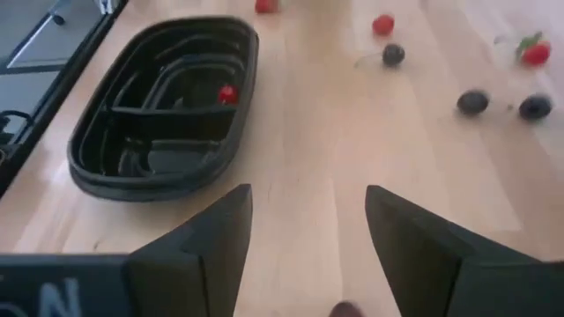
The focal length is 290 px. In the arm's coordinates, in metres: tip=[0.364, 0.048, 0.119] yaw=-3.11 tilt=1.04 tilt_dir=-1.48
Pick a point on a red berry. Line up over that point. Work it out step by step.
Red berry: at (382, 25)
Spot straight below the gripper: (314, 294)
Offset right in the image ≈ 0.110 m
Offset up in the image ≈ 0.312 m
Image right, in the arm's axes = (cos(yaw), sin(yaw)) = (cos(-3.11), sin(-3.11)) = (-1.000, -0.032)
Image up, in the arm's axes = (-sin(yaw), cos(yaw)) = (0.032, -1.000)
Move = offset right * image right + offset up * image up = 0.110 * (-1.000, -0.032) + 0.312 * (0.032, -1.000) = (-0.100, -0.316) m
New position = tip + move = (0.364, 0.048) + (-0.100, -0.316) = (0.264, -0.268) m
Length of the move = sqrt((-0.100)^2 + (-0.316)^2) = 0.331 m
Lined up before moving (within 0.02 m)? 0.331 >= 0.02, so no
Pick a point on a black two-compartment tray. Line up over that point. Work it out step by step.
Black two-compartment tray: at (153, 144)
Spot straight below the gripper: (314, 294)
Offset right in the image ≈ -0.157 m
Offset up in the image ≈ 0.143 m
Image right, in the arm's axes = (cos(yaw), sin(yaw)) = (cos(-3.11), sin(-3.11)) = (-1.000, -0.032)
Image up, in the arm's axes = (-sin(yaw), cos(yaw)) = (0.032, -1.000)
Move = offset right * image right + offset up * image up = -0.157 * (-1.000, -0.032) + 0.143 * (0.032, -1.000) = (0.162, -0.138) m
New position = tip + move = (0.364, 0.048) + (0.162, -0.138) = (0.526, -0.090) m
Length of the move = sqrt(0.162^2 + (-0.138)^2) = 0.213 m
Lined up before moving (within 0.02 m)? 0.213 >= 0.02, so no
